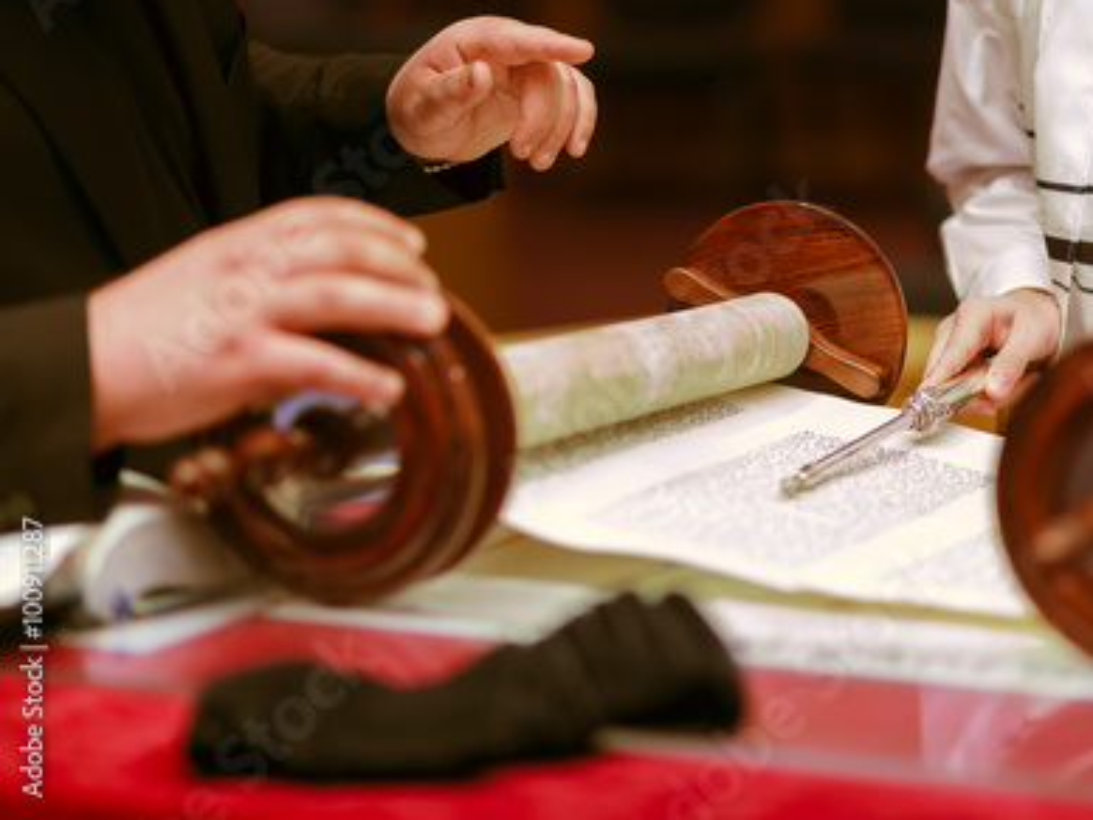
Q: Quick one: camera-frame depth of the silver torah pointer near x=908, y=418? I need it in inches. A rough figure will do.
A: I'd say 64 in.
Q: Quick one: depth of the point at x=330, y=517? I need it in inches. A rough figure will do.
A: I'd say 51 in.
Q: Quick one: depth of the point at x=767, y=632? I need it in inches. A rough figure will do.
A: I'd say 51 in.
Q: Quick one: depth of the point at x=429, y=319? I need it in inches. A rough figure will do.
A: I'd say 49 in.
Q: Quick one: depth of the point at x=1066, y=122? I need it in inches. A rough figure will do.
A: I'd say 83 in.
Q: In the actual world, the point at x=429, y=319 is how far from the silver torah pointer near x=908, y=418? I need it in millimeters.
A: Straight line: 497 mm.
